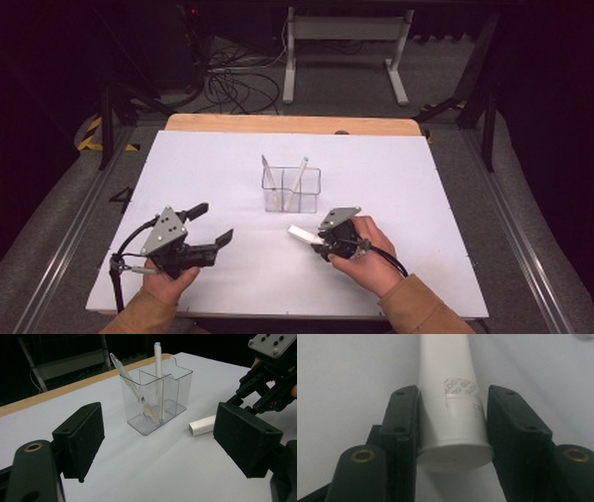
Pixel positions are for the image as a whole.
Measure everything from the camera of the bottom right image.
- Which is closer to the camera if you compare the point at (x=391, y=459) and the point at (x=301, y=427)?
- The point at (x=391, y=459)
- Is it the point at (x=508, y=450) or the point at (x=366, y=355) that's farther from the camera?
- The point at (x=366, y=355)
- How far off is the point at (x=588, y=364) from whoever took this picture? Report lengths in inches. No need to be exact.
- 6 inches
